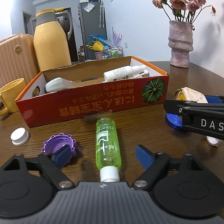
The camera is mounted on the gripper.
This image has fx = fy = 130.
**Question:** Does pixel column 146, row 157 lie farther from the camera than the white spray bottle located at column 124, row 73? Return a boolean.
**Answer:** False

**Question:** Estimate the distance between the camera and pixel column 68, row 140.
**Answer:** About 0.191 m.

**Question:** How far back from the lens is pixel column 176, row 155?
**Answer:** About 0.170 m.

